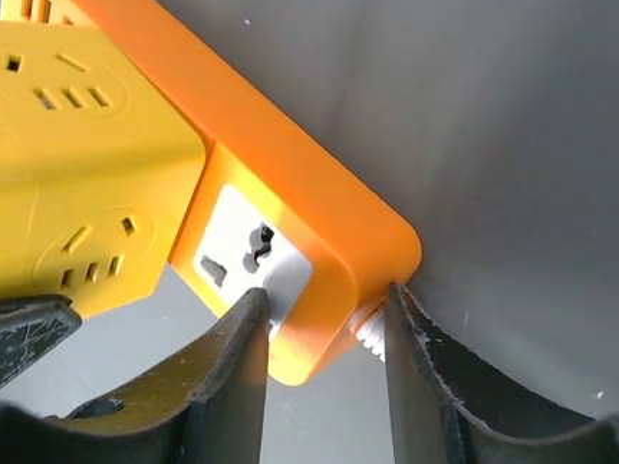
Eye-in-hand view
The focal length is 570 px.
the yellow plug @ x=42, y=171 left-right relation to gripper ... Left
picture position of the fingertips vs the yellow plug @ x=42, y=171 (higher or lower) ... Lower
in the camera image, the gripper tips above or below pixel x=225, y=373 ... Above
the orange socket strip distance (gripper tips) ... 2.1 cm
